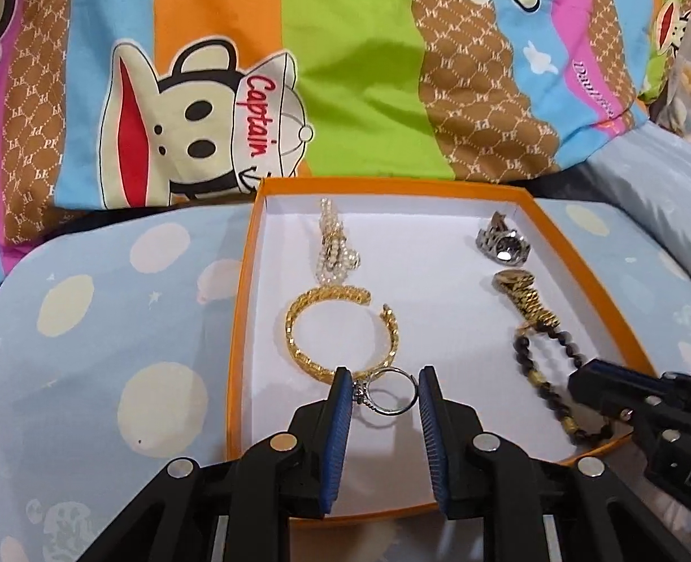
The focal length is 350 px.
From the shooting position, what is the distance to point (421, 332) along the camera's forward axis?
182 millimetres

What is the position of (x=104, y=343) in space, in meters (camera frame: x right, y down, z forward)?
(-0.139, 0.034, 0.162)

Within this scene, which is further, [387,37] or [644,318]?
[387,37]

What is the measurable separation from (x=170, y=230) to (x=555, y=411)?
271 mm

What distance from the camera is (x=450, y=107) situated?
0.335 m

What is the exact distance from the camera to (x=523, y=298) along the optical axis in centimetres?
19.3

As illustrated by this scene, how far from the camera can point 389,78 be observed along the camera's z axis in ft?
1.063

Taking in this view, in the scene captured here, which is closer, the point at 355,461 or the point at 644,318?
the point at 355,461

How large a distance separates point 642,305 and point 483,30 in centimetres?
36.5

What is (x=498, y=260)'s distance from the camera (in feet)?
0.738

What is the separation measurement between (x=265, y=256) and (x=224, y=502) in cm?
16.3

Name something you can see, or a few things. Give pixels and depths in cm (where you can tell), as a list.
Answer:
- twisted gold bangle [322,331]
- spotted bedsheet [101,348]: 15.9 cm
- thin silver ring [391,398]
- orange box [239,315]: 14.9 cm

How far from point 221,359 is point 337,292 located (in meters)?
0.073

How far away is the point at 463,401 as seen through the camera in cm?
15.3

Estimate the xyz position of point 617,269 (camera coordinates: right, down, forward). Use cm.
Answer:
(22.9, -1.0, 22.9)

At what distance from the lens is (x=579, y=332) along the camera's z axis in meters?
0.183

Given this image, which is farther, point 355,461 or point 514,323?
point 514,323

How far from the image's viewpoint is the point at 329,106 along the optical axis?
319 millimetres
